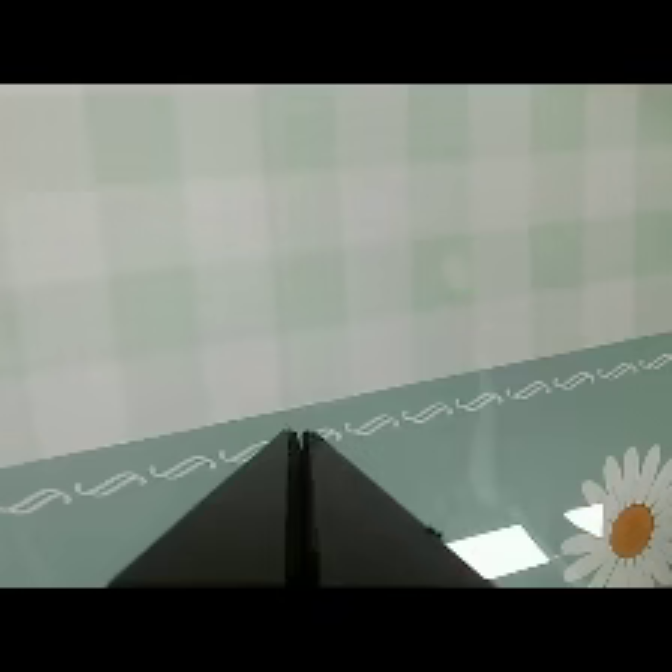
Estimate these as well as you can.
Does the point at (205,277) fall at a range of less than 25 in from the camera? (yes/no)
yes
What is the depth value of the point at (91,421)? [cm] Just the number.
33.2
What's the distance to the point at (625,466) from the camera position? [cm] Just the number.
47.2
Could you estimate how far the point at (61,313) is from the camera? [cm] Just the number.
32.0
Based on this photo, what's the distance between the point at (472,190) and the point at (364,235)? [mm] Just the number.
70
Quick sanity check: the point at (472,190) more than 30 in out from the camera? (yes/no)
no
